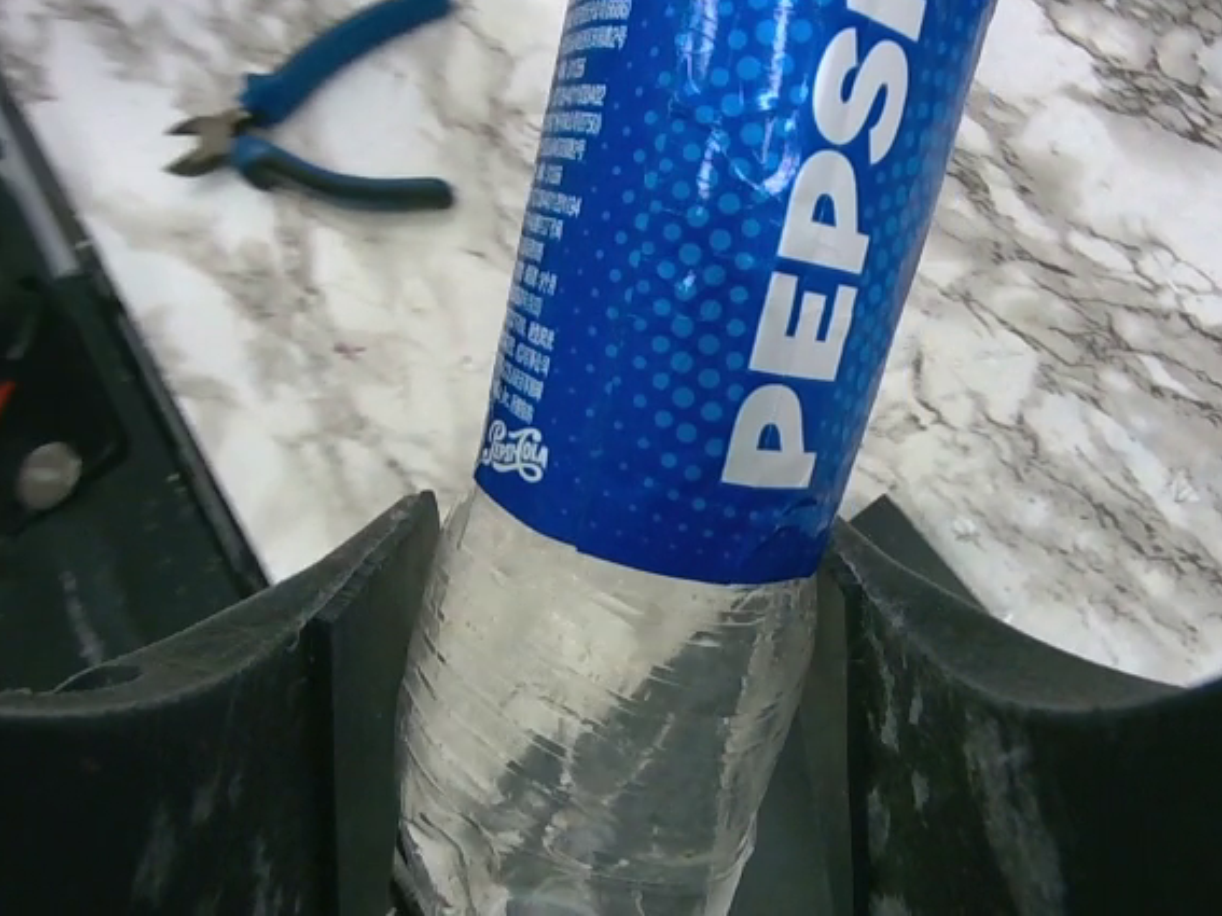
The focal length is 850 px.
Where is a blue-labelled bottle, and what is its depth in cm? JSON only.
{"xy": [770, 48], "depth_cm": 8.5}
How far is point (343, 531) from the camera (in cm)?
33.0
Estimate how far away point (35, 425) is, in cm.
37.4
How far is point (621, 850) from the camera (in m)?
0.103
